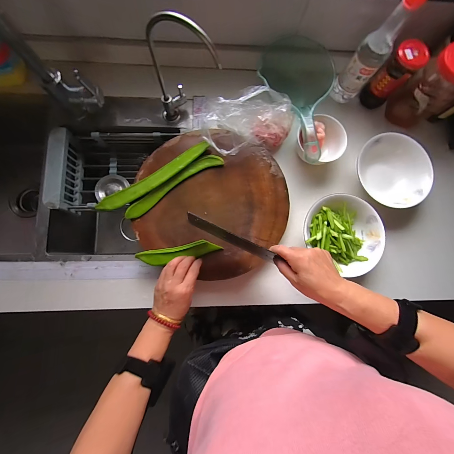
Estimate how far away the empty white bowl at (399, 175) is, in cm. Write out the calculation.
Endpoints: (356, 170), (433, 170)
Physical span ~ 17.9 cm
Span in pixels = 433 - 356 = 77 px
Focal length ~ 220 px
Distance = focal length * physical span / span in pixels = 220 * 17.9 / 77 = 51.1 cm
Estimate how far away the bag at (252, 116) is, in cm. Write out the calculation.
Endpoints: (199, 120), (293, 120)
Physical span ~ 19.9 cm
Span in pixels = 293 - 199 = 94 px
Distance = focal length * physical span / span in pixels = 220 * 19.9 / 94 = 46.6 cm
